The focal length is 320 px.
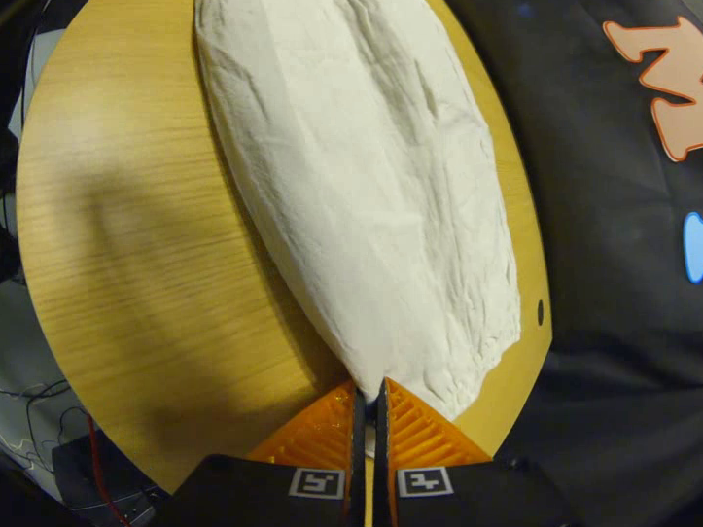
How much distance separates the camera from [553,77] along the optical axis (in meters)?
0.477

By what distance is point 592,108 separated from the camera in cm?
44.7

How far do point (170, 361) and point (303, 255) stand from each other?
0.072 meters

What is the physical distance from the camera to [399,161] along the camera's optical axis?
0.660 feet

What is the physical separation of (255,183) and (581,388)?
39.14 inches

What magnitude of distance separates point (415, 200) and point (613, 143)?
62.5 cm

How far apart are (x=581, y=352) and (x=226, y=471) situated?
34.69 inches

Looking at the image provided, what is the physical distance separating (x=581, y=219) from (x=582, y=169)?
13.5 centimetres

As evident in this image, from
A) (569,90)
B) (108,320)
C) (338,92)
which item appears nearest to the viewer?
(108,320)

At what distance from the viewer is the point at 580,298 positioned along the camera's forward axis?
23.18 inches

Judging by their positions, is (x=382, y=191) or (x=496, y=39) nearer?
(x=382, y=191)

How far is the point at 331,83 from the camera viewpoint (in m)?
0.165

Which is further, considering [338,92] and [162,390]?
[338,92]

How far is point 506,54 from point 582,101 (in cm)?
23.2

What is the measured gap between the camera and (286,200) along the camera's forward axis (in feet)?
0.409

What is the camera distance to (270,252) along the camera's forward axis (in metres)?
0.129

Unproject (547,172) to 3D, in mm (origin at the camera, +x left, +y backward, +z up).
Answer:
(-437, -567, 228)

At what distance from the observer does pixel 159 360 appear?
92 mm

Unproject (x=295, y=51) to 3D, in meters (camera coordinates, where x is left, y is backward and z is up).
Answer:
(0.036, -0.144, 0.144)

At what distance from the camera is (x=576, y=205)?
534mm

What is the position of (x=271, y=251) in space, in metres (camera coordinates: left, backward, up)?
(0.034, -0.129, 0.006)

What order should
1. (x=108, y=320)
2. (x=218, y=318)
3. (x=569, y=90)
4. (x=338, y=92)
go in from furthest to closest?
(x=569, y=90) → (x=338, y=92) → (x=218, y=318) → (x=108, y=320)

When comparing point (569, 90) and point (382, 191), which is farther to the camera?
point (569, 90)
